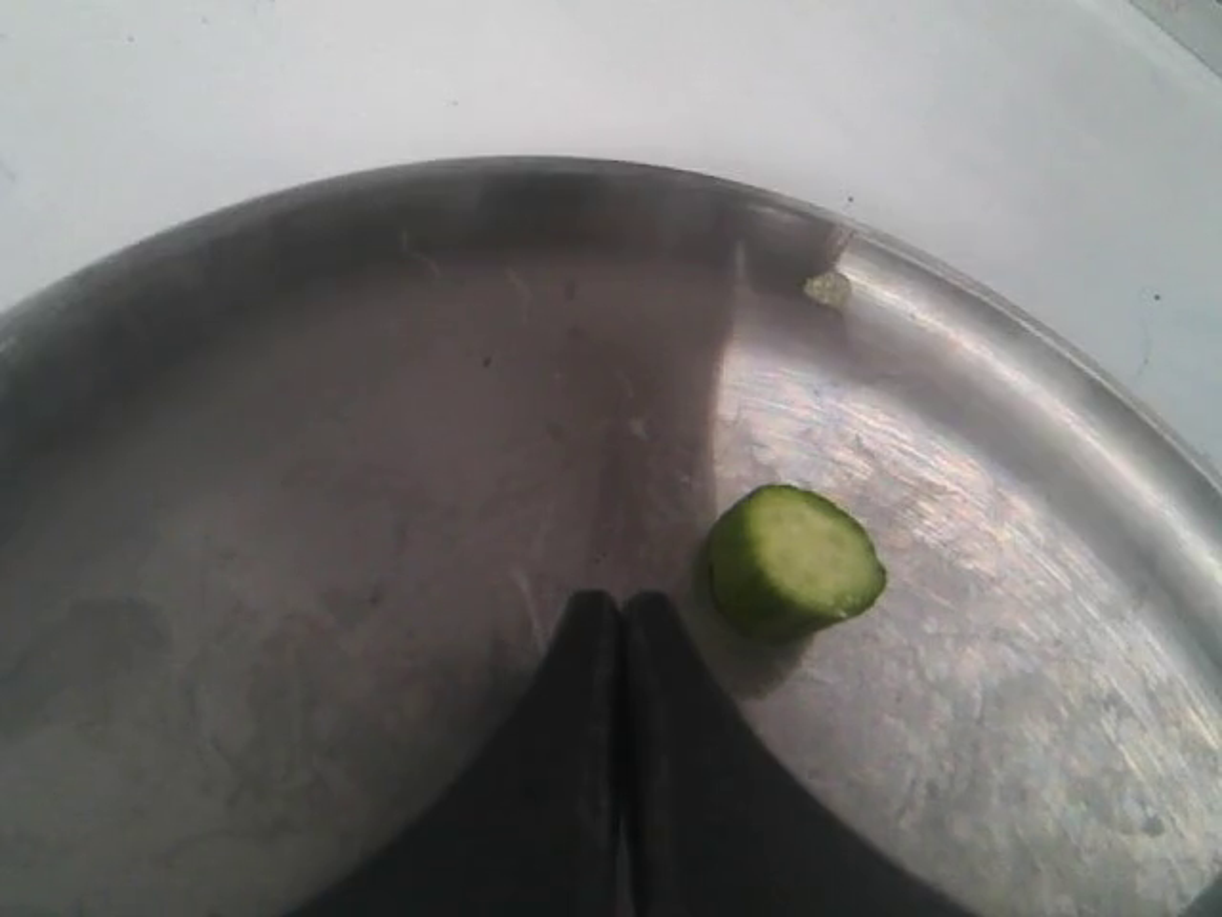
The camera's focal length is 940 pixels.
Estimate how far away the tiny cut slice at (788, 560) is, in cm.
12.9
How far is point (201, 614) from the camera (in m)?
0.110
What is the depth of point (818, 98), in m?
0.213
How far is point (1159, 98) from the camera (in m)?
0.284
